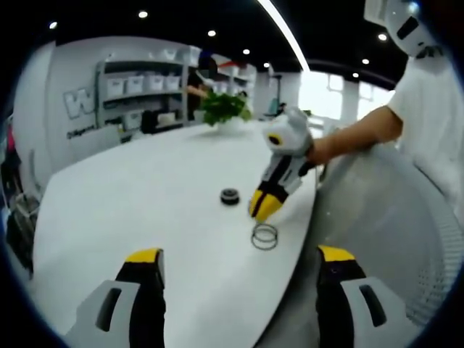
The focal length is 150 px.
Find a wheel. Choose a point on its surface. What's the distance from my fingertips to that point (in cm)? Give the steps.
Where the fingertips would meet: pixel (240, 251), depth ≈ 11.6 cm
Wheel: pixel (230, 196), depth ≈ 32.8 cm
Ahead = object depth - fingertip depth = 32.8 - 11.6 = 21.2 cm
Right of the fingertips ≈ -1.5 cm
Down from the fingertips ≈ -2.0 cm
Distance = √(ahead² + right² + down²) = √(21.2² + (-1.5)² + (-2.0)²) = 21.3 cm
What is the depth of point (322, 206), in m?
0.340
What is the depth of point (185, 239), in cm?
23.9
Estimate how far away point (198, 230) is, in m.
0.259
